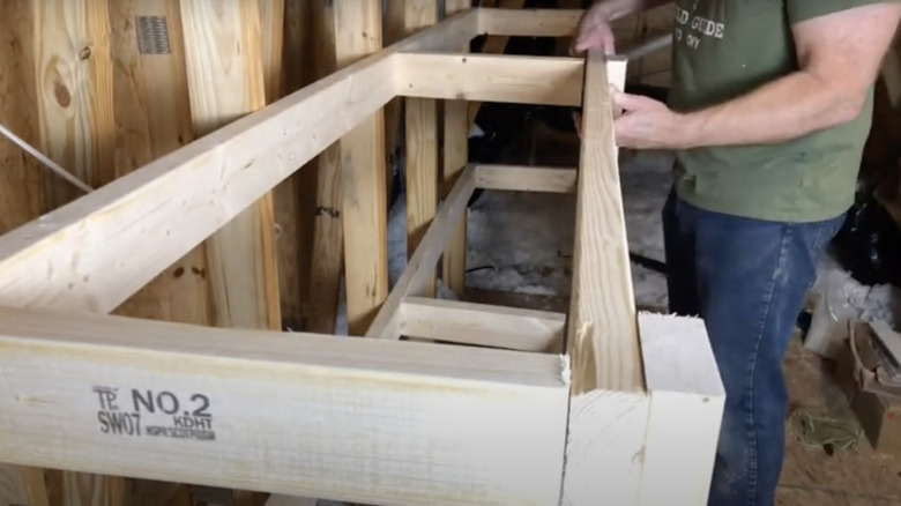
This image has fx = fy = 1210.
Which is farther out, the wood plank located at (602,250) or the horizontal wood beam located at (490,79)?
The horizontal wood beam
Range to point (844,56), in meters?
About 1.90 m
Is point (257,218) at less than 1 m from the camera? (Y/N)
N
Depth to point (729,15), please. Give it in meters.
About 2.06 m
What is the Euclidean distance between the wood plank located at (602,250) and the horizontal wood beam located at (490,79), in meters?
About 0.80 m
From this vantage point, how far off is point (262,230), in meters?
About 1.89 m
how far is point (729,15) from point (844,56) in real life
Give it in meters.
About 0.24 m
